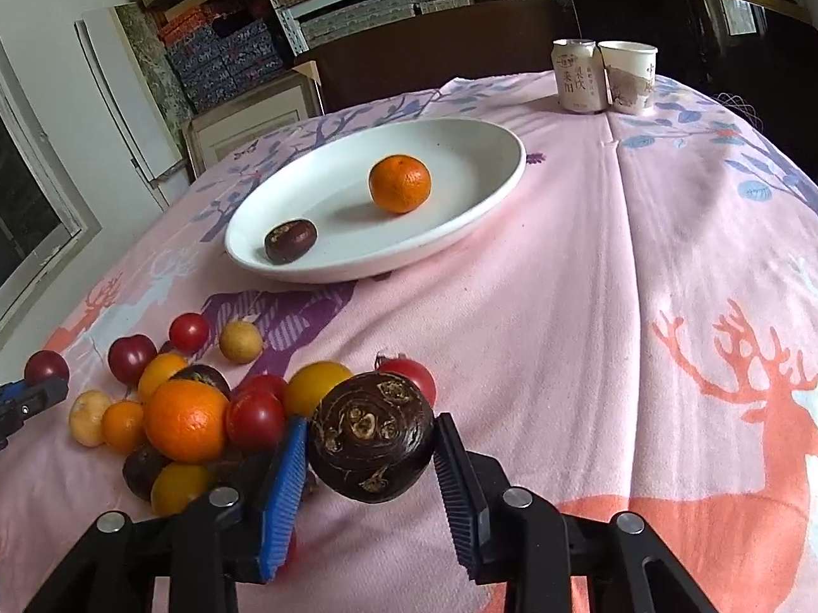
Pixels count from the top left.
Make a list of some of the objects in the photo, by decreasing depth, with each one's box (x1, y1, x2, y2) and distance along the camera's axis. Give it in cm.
white paper cup: [552, 39, 608, 113], 32.0 cm
white plate: [225, 118, 526, 283], 31.3 cm
white paper cup: [598, 41, 658, 115], 28.2 cm
red tomato: [169, 312, 210, 355], 25.4 cm
yellow round fruit: [219, 320, 263, 364], 22.6 cm
yellow round fruit: [137, 352, 188, 403], 21.6 cm
yellow round fruit: [68, 390, 112, 448], 20.8 cm
red tomato: [235, 373, 287, 405], 18.5 cm
red tomato: [375, 356, 437, 407], 16.1 cm
yellow round fruit: [284, 360, 352, 417], 16.0 cm
red tomato: [225, 391, 286, 454], 15.1 cm
yellow round fruit: [150, 463, 210, 516], 14.5 cm

